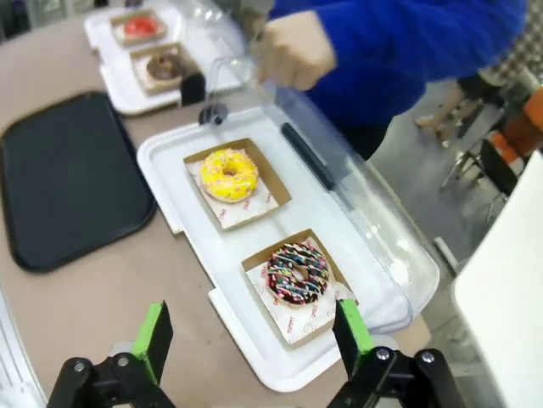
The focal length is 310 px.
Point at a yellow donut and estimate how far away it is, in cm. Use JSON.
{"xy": [229, 173], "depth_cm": 50.0}
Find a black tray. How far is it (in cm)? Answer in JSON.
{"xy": [76, 193], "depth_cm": 43.3}
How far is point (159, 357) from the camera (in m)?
0.112
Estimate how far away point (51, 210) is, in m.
0.407
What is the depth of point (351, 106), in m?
0.672
